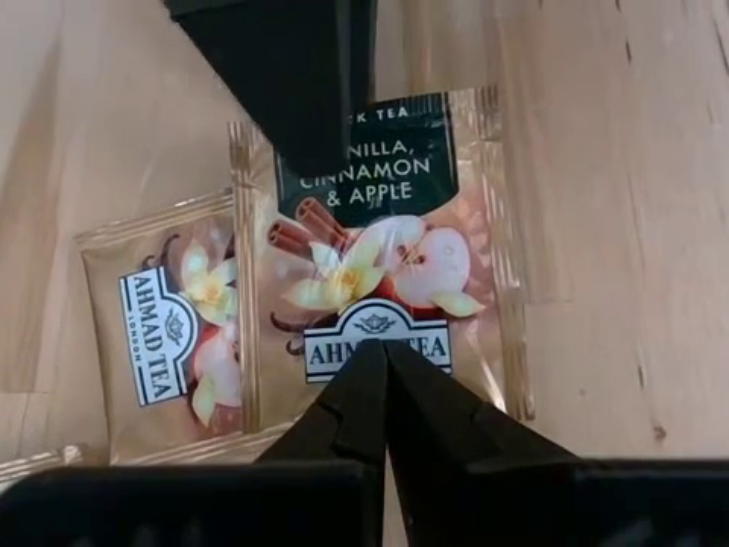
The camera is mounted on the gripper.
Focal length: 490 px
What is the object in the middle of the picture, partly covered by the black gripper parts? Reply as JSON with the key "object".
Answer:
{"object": "tea sachet"}
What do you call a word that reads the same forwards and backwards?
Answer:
A palindrome
How much distance separates the camera from pixel (20, 335)? (Unit: mm)
Answer:
117 mm.
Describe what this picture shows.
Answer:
Black gripper parts are seen over gold Ahmad Tea sachets lying on a pale wooden surface.
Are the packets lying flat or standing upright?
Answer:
Lying flat
What's the depth to the tea sachet at (371, 249)? (Unit: mm)
Answer:
105 mm.
How far away does pixel (523, 400) sit from the point where this was shot? (Unit: mm)
Answer:
98 mm.
how far pixel (523, 400) from the tea sachet at (371, 249)
(Unit: mm)
Answer:
43 mm.
